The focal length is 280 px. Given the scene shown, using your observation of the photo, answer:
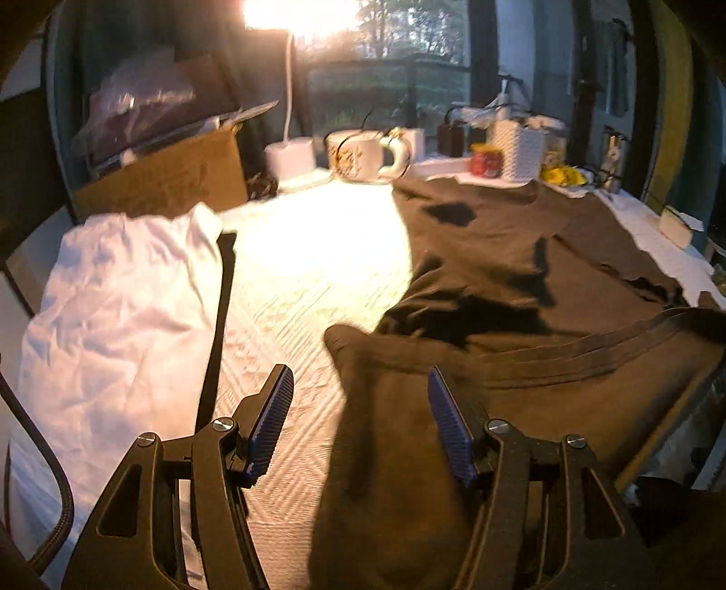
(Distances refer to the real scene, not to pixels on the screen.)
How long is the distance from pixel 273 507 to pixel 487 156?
1.868 ft

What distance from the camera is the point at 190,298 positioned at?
0.672 ft

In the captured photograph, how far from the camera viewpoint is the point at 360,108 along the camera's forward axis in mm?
467

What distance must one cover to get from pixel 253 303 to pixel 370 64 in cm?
52.8

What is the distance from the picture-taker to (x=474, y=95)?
485 mm

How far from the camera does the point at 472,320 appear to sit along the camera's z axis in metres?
0.19

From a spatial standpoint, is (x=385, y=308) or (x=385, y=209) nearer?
(x=385, y=308)

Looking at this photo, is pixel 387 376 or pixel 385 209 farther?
pixel 385 209

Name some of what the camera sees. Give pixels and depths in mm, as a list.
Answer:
- cardboard box (173,177): 296 mm
- lamp (291,154): 416 mm
- mug (363,154): 412 mm

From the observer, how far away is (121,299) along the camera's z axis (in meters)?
0.18

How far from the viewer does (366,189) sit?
1.351 feet

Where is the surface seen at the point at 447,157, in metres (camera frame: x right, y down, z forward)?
(0.169, -0.281, 0.479)

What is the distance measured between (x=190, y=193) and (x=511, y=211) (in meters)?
0.46

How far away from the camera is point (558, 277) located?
0.23 m

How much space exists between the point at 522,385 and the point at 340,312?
14.2cm

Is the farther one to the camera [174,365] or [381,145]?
[381,145]

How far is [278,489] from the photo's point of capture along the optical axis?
119 millimetres

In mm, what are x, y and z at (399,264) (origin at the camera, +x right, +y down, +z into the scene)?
(37, -34, 259)
